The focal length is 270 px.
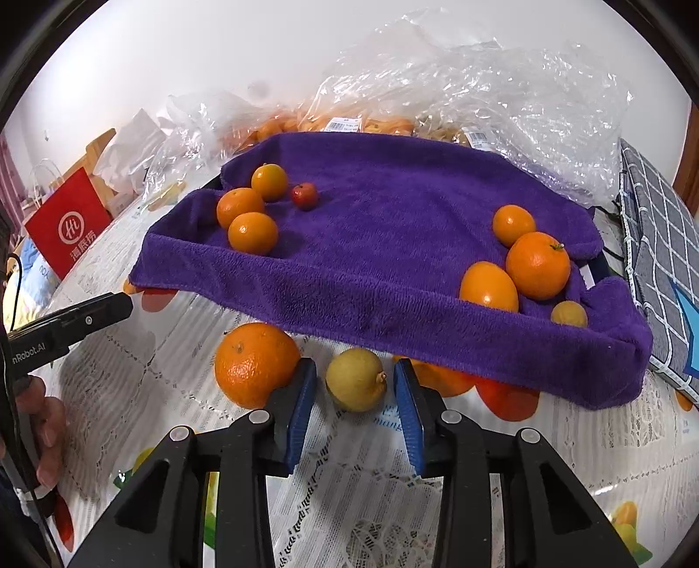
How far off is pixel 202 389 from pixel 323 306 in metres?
0.083

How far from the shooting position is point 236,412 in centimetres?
11.7

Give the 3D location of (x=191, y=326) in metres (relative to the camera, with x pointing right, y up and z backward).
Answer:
(-0.107, -0.019, -0.152)

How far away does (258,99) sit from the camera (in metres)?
0.395

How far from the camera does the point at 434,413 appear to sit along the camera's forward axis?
3.19 inches

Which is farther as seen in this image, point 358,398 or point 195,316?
point 195,316

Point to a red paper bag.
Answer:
(70, 230)

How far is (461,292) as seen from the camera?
13.0cm

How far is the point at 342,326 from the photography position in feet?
0.433

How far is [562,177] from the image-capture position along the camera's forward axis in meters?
0.182

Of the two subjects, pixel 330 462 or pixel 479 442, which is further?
pixel 330 462

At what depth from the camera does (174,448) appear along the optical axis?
0.056m

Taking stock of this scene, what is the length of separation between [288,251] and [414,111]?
276 mm

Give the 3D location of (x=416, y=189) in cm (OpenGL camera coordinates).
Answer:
(5.6, 9.7, -22.5)

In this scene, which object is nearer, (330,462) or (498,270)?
(330,462)

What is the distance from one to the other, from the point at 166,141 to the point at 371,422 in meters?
0.438

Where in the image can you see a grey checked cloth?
(655, 227)

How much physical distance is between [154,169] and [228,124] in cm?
12.4

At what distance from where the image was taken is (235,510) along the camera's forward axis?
41 millimetres
